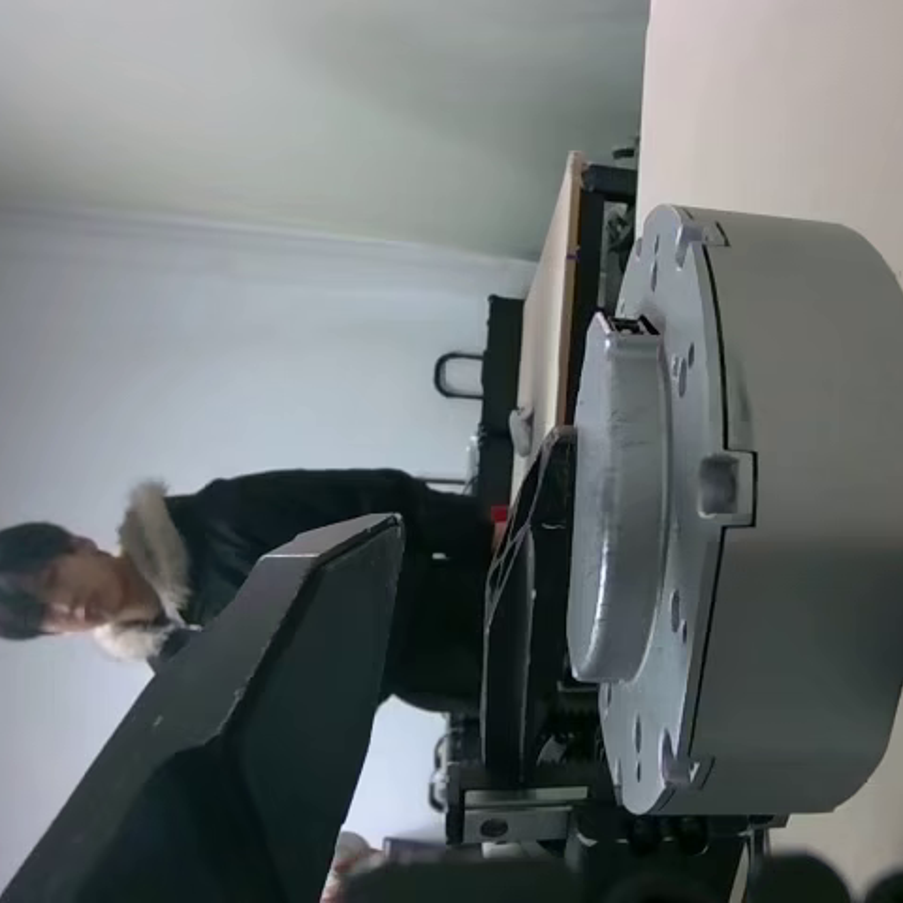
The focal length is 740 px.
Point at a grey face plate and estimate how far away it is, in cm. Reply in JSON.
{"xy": [623, 490], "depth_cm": 9.3}
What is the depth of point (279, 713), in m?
0.063
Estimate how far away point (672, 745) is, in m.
0.091
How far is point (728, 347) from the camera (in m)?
0.080
